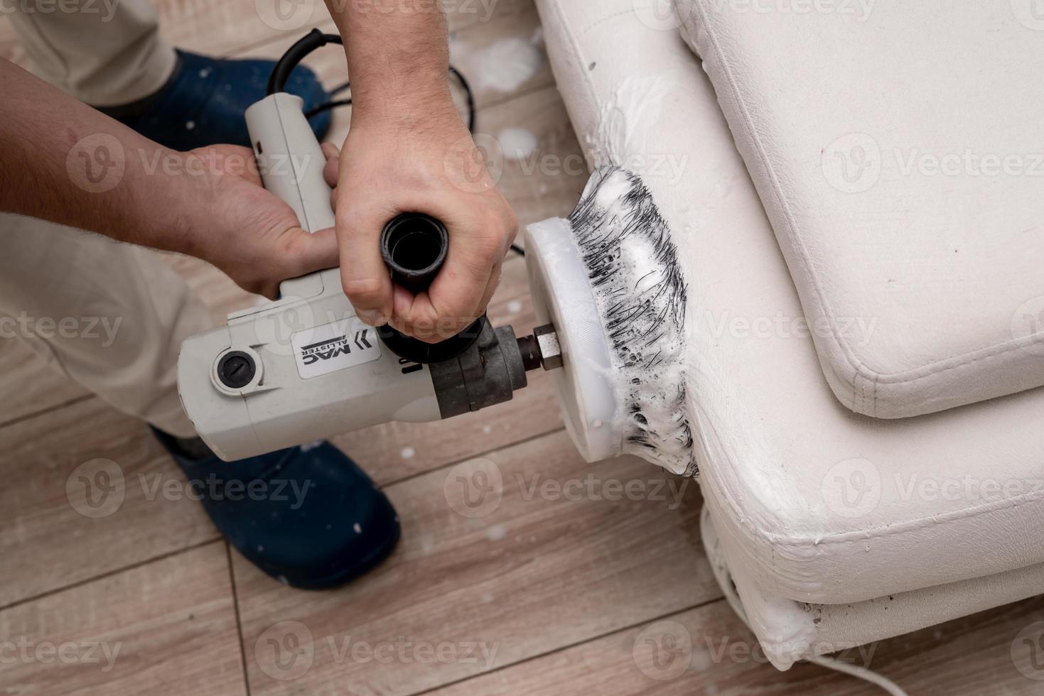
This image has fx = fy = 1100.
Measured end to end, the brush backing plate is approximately 147 mm.
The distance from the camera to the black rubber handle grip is 570 mm.
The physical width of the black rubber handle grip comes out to 41 mm.
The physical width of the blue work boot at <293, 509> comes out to 110 mm.
